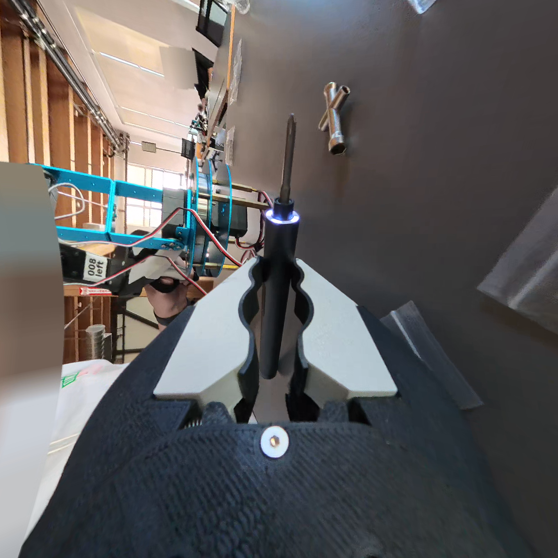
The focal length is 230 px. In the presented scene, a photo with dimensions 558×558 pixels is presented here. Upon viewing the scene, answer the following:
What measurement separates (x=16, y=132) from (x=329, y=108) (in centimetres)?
545.5

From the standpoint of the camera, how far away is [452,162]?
3.35 inches

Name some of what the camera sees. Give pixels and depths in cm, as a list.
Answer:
- metal cross socket wrench (333, 121): 13.9 cm
- blue discs (196, 211): 19.3 cm
- black electric screwdriver (279, 302): 13.8 cm

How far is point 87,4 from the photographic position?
11.726ft

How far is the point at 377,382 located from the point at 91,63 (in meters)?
7.484

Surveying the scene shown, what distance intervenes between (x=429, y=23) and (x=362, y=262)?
0.101 meters

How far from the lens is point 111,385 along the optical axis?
0.065 metres

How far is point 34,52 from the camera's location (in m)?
3.637

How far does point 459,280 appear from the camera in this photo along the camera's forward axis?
8.2 cm

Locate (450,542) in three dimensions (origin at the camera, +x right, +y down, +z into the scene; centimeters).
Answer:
(2.8, 4.3, 3.8)

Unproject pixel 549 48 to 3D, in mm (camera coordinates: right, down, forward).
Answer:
(74, -63, 64)

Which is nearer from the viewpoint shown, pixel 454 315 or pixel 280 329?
pixel 454 315

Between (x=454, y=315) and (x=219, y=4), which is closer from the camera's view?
(x=454, y=315)

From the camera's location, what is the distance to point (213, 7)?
226.0 centimetres

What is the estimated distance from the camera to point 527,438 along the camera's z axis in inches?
2.54

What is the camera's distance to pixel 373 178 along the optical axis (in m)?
0.119

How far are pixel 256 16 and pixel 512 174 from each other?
1.356 feet

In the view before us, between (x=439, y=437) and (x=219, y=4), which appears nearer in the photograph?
(x=439, y=437)
